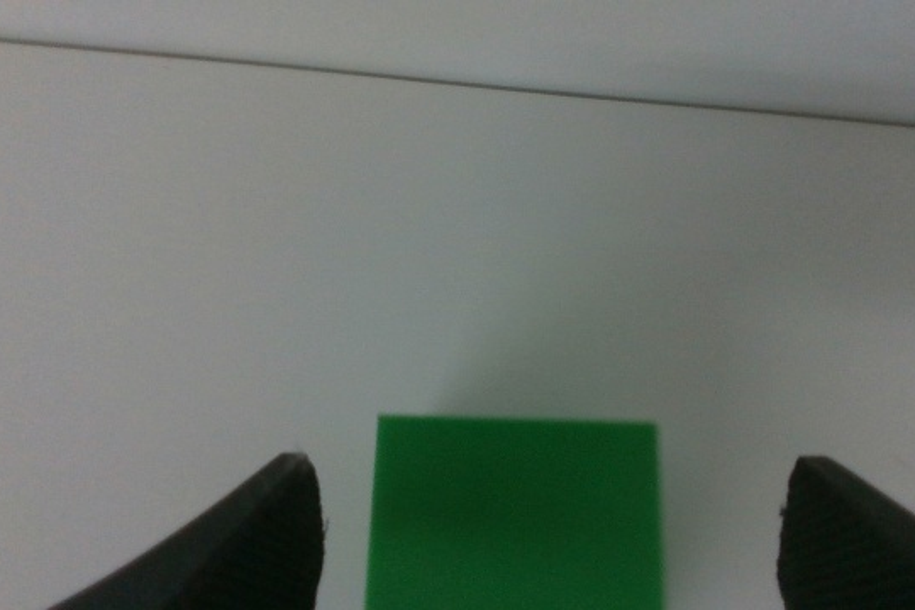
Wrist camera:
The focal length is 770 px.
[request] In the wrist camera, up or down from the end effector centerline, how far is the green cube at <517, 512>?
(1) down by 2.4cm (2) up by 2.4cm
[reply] 1
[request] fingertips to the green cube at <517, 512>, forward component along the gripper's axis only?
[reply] 3.3cm
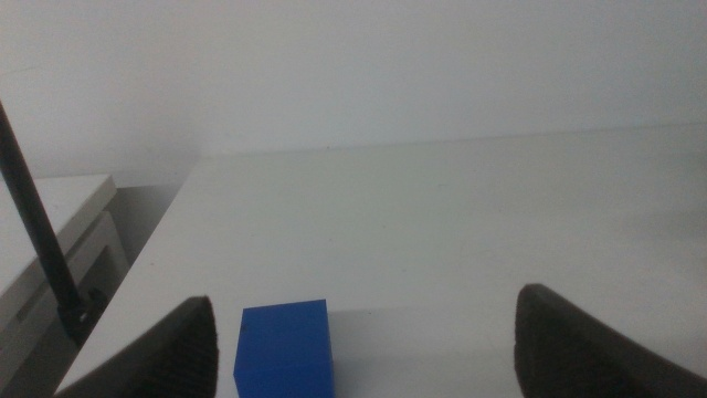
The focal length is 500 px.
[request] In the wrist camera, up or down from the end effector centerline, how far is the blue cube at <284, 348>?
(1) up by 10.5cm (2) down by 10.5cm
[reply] 2
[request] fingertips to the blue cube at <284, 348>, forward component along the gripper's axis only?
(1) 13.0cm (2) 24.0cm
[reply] 1
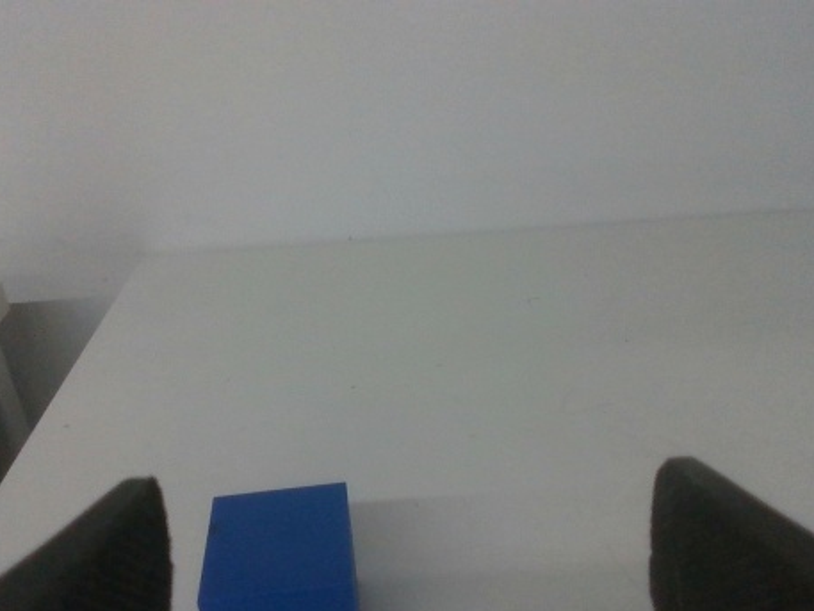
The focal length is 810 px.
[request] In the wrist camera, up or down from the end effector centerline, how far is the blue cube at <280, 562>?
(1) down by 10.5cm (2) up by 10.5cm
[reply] 1
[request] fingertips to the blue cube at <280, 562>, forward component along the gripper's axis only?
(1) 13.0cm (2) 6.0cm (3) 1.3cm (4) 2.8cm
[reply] 1
